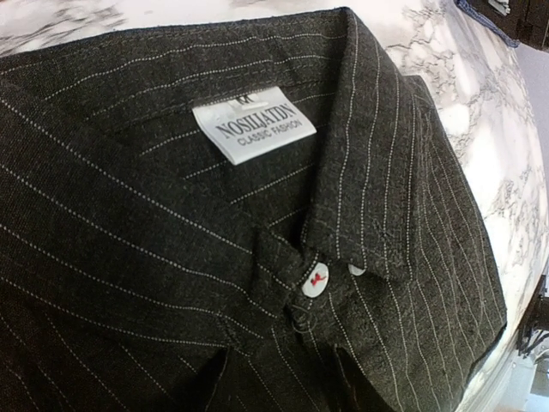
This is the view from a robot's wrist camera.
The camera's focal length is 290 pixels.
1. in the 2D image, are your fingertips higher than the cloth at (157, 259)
No.
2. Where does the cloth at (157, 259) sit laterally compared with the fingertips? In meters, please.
It comes to 0.035 meters left.
